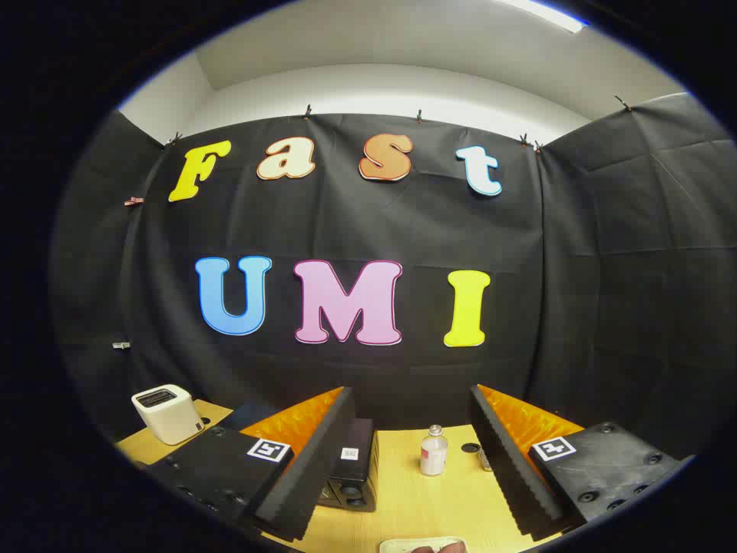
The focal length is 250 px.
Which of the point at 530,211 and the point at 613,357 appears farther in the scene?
the point at 530,211

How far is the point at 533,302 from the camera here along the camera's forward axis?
2.712 ft

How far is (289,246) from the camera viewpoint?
0.824 meters

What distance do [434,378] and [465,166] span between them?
93.9 cm

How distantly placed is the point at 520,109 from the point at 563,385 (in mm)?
1644

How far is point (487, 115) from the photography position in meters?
0.922

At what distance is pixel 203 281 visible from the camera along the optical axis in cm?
80.2

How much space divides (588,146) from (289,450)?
117.8cm

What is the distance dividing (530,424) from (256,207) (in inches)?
38.34

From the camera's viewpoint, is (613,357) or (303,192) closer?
(613,357)

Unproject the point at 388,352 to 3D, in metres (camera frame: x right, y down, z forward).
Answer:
(0.059, 0.289, 0.795)

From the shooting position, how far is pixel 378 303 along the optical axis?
808 millimetres

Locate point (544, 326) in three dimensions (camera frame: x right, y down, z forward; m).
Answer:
(0.681, 0.224, 0.790)

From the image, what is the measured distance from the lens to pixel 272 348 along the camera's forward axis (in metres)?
0.791

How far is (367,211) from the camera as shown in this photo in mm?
838

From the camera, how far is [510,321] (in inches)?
32.14

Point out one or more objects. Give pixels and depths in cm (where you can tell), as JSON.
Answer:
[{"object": "white box", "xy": [166, 414]}, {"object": "table", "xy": [411, 504]}, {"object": "plate", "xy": [424, 544]}, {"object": "oven", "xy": [354, 473]}, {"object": "bottle", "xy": [434, 451], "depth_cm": 39.1}]

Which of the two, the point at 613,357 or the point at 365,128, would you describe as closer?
the point at 613,357
